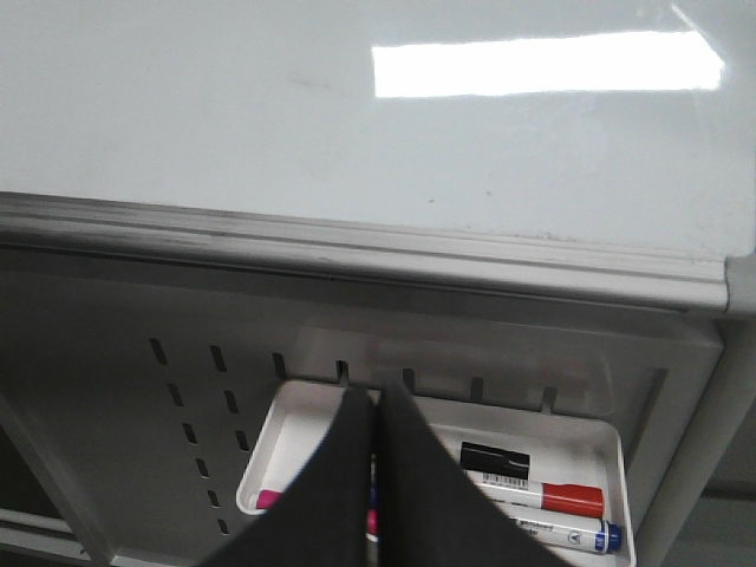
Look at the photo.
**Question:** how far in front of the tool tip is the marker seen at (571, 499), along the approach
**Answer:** 14.7 cm

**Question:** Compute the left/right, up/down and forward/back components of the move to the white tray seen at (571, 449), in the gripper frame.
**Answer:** right: 11.1 cm, down: 14.3 cm, forward: 17.8 cm

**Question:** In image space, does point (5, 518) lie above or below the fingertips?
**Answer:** below

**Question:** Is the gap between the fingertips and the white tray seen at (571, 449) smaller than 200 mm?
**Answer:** no

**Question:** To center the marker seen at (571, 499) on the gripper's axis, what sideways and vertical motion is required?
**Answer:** right: 10.1 cm, down: 15.1 cm

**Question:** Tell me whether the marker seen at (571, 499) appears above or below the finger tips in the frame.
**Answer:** below

